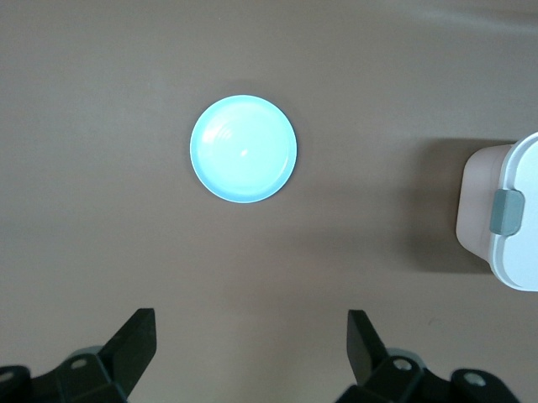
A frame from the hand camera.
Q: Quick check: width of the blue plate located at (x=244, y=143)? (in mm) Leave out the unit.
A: 187
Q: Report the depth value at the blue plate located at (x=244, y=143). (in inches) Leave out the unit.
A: 22.8
